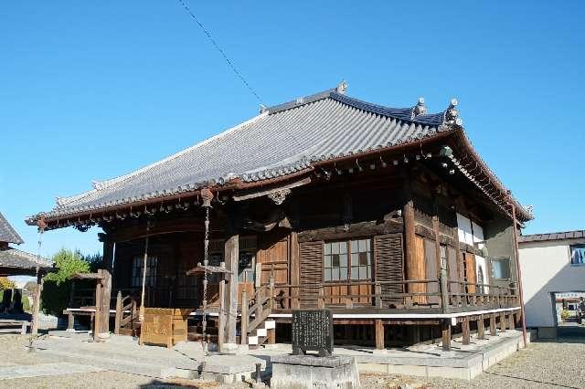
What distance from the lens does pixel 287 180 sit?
11.9 m

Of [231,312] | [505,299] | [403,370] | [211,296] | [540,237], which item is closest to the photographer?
[403,370]

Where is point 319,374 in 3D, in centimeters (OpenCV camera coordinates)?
(46, 308, 811)

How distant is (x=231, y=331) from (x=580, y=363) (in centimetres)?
886

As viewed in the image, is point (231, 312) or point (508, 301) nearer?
point (231, 312)

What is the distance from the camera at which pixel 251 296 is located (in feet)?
44.2

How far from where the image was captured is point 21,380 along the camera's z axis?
9.00m

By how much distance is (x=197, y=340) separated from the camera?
44.3 feet

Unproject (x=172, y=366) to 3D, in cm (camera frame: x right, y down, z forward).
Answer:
(-246, 353, 973)

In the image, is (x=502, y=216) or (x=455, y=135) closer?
(x=455, y=135)

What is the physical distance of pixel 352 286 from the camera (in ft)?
42.2

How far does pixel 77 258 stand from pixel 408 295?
16120 mm

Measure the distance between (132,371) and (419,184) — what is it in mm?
8598

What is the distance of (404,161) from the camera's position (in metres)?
11.0

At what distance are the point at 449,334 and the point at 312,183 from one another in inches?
208

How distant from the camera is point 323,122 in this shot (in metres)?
17.9

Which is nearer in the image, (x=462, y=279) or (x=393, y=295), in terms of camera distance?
(x=393, y=295)

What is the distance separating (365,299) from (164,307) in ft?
24.7

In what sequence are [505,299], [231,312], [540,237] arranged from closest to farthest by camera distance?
[231,312] → [505,299] → [540,237]

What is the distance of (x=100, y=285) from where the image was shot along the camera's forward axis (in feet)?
48.4

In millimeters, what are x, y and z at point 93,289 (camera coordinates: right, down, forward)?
(-7073, 3366, 16906)

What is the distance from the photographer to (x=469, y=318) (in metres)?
12.3

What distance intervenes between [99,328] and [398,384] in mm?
9431
